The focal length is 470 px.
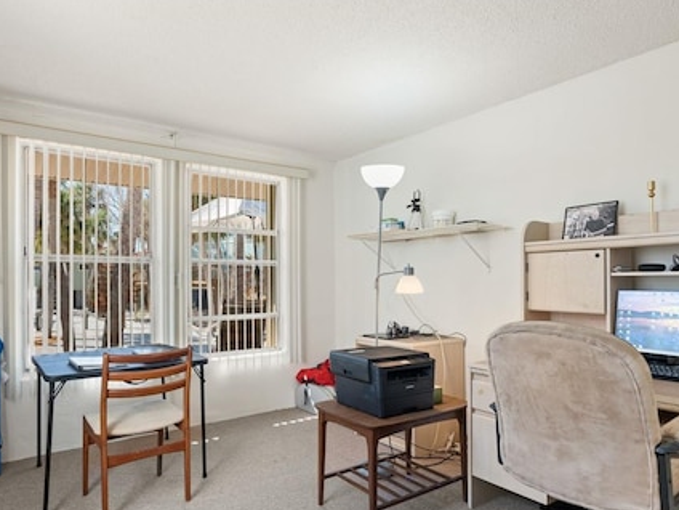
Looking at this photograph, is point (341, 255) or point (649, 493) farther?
point (341, 255)

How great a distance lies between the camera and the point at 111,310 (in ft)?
11.4

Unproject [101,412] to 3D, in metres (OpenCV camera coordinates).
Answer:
(-1.22, 0.81, 2.26)

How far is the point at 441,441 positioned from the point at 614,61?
263 cm

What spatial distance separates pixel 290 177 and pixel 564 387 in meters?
3.44

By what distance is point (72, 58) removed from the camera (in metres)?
2.63

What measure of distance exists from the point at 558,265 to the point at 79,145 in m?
3.32

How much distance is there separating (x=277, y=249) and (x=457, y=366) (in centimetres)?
200

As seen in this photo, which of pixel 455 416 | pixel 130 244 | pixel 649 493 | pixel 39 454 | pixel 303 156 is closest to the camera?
pixel 649 493

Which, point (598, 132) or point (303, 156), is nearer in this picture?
point (598, 132)

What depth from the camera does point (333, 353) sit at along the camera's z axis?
2528 mm

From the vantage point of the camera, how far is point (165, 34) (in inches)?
95.1

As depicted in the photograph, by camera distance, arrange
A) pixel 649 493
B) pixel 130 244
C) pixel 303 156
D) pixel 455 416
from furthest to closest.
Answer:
pixel 303 156 > pixel 130 244 > pixel 455 416 > pixel 649 493

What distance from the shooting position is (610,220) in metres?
2.84

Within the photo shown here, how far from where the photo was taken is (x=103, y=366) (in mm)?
2194

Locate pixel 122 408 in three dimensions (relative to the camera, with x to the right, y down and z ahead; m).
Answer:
(-1.28, 0.90, 2.60)

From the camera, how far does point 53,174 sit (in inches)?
130

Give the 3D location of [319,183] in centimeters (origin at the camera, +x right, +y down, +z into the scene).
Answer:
(-22, -72, 487)

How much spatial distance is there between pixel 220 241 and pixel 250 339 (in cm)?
96

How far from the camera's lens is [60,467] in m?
2.87

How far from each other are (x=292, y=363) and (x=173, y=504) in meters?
2.16

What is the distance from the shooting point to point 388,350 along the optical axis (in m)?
2.59

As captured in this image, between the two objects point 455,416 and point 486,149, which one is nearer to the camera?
point 455,416
